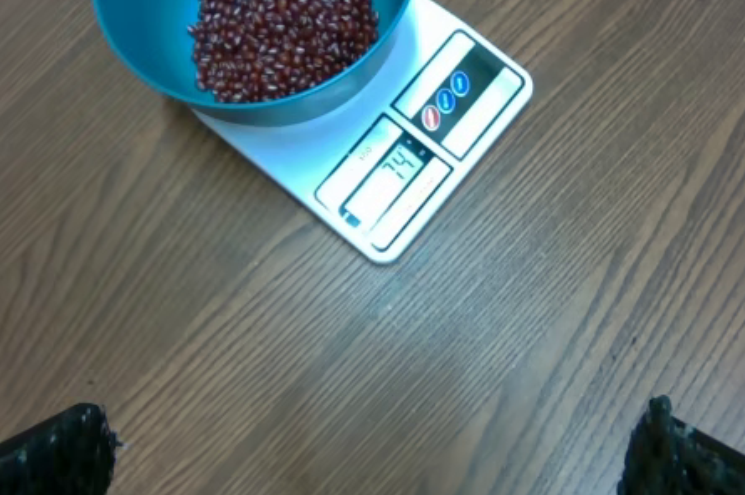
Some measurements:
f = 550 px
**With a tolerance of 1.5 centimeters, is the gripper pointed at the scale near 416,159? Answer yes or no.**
no

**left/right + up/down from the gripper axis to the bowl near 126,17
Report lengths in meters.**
left: 0.133 meters / up: 0.054 meters

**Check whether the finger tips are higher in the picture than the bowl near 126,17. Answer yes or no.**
no

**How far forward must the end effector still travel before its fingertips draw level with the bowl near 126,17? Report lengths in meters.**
approximately 0.238 meters

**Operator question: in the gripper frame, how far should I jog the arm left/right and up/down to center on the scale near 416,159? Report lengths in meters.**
right: 0.023 meters / down: 0.027 meters

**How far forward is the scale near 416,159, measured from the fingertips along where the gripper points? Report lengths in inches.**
approximately 9.7 inches

